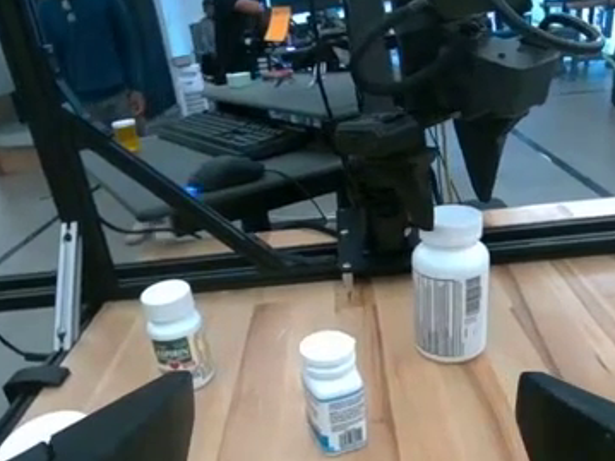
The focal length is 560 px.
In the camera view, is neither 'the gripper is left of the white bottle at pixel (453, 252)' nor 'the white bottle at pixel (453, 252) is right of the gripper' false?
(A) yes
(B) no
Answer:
A
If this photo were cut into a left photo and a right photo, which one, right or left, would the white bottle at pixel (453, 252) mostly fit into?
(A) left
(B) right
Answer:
B
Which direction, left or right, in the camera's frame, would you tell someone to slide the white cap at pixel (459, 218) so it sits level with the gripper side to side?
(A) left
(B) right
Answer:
A
